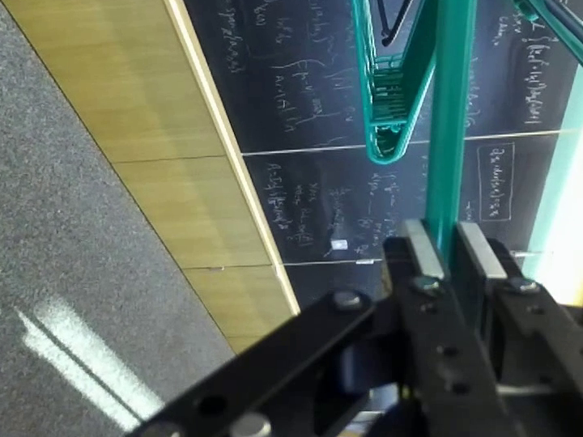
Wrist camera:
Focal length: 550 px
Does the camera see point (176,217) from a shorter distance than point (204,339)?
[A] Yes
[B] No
A
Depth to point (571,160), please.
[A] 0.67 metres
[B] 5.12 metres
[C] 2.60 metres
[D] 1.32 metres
C
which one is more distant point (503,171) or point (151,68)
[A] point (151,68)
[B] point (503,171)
B
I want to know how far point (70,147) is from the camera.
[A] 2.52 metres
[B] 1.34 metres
A
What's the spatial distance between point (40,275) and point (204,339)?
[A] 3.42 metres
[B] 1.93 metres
B
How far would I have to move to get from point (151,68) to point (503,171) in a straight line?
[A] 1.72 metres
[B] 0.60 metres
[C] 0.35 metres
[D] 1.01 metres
A
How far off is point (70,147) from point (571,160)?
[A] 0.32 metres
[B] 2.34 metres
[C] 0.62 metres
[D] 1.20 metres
B
